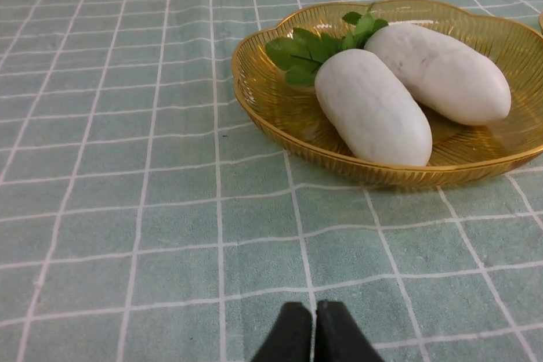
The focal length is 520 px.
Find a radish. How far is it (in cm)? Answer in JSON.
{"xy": [453, 80], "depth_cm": 36.0}
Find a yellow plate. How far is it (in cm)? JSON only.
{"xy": [477, 152], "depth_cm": 36.6}
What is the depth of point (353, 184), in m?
0.342
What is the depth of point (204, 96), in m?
0.431
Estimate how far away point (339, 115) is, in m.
0.342
